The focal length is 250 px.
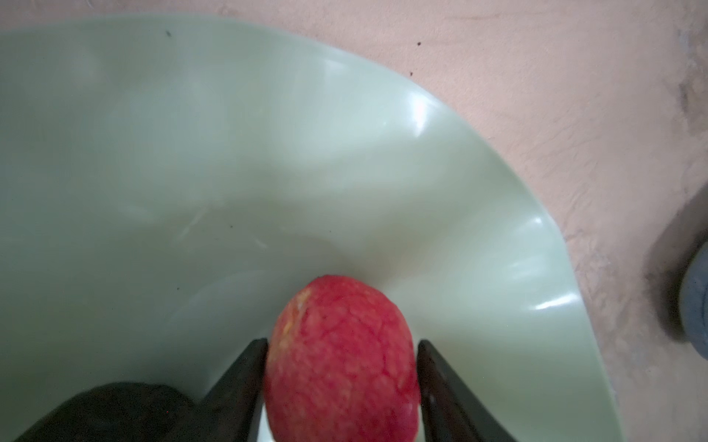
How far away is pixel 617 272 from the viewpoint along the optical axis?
16.2 centimetres

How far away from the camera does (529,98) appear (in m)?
0.153

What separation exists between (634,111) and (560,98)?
0.064m

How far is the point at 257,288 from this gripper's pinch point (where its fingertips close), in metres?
0.044

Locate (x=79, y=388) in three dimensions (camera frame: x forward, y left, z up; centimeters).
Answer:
(10.0, 10.5, -6.6)

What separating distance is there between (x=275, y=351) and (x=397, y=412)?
40 millimetres

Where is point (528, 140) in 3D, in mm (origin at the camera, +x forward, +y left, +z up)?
(151, -115, 42)

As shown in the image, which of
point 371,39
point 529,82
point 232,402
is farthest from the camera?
point 529,82

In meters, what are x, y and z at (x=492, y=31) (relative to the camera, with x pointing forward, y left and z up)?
(0.149, -0.092, 0.103)

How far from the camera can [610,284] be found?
0.160 meters

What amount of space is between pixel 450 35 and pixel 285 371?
0.175 metres

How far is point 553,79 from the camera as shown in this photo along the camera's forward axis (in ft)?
0.516

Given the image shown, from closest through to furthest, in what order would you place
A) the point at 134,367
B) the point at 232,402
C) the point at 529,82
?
the point at 232,402 < the point at 134,367 < the point at 529,82

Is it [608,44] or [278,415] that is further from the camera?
[608,44]

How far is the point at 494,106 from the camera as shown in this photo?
14.7cm

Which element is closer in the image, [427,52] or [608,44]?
[427,52]

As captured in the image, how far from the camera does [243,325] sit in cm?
10.9

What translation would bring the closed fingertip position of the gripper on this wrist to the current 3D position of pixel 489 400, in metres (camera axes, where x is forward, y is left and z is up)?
(0.042, -0.083, -0.046)

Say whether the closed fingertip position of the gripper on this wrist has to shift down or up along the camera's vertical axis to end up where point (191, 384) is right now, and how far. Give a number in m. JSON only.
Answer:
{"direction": "down", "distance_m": 0.017}

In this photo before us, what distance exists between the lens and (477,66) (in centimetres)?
14.6

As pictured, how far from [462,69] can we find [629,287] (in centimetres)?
17.3

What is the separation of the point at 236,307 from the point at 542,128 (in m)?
0.197

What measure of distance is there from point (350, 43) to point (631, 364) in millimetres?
254

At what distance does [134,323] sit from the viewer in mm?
104

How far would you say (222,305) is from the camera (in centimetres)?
10.8

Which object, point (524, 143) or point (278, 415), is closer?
point (278, 415)

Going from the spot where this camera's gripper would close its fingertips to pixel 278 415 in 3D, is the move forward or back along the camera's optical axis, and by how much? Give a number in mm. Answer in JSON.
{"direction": "back", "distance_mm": 23}
